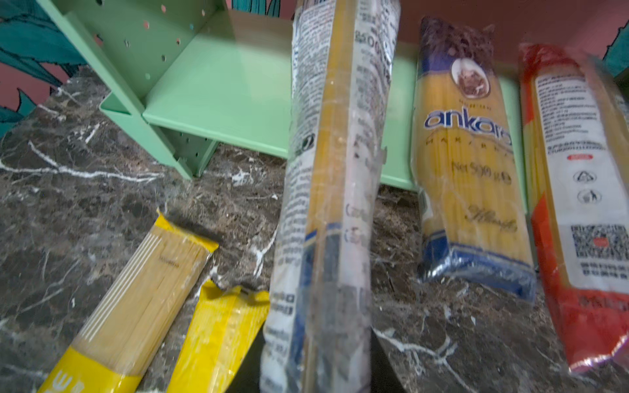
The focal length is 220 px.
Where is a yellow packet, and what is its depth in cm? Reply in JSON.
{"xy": [108, 356], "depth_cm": 21.5}
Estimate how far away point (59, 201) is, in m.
0.31
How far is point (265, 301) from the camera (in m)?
0.25
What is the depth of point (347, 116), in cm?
8.3
